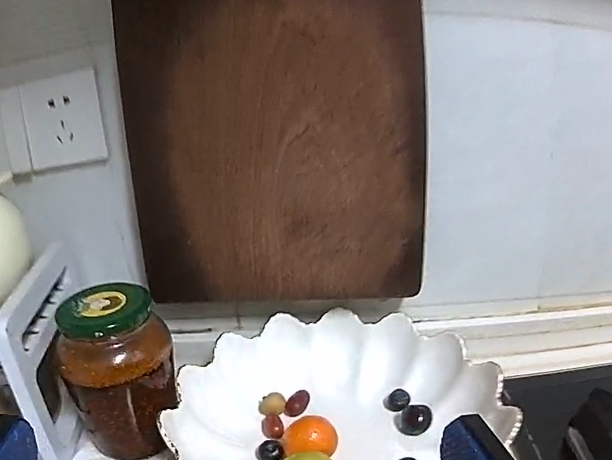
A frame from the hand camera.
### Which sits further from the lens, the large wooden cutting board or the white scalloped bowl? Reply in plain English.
The white scalloped bowl is further away.

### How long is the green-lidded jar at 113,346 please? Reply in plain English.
I'd put the green-lidded jar at 113,346 at 15.9 cm.

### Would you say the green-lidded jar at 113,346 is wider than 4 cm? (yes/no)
yes

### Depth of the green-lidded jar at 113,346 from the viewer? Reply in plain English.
It's roughly 39.0 cm from the lens.

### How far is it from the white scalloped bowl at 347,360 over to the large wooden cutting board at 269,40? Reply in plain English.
Roughly 31.6 cm in a straight line.

